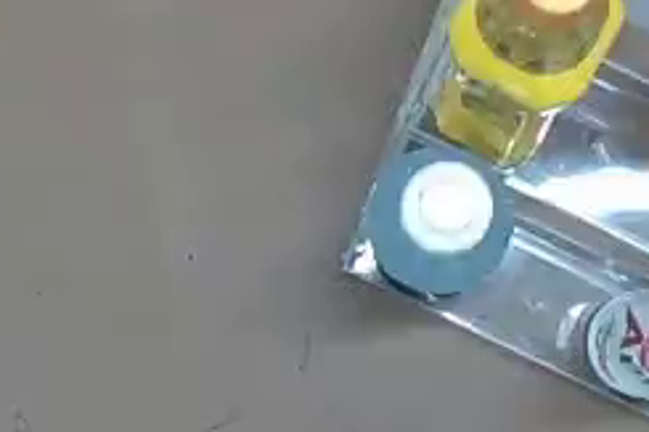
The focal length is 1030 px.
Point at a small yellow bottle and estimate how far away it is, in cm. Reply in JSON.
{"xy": [536, 25], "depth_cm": 36.1}
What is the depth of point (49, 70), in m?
0.67
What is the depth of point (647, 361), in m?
0.53
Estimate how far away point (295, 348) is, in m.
0.67
